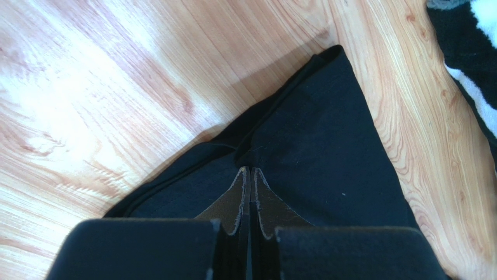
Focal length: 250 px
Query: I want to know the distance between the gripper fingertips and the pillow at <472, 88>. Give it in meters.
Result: 0.215 metres
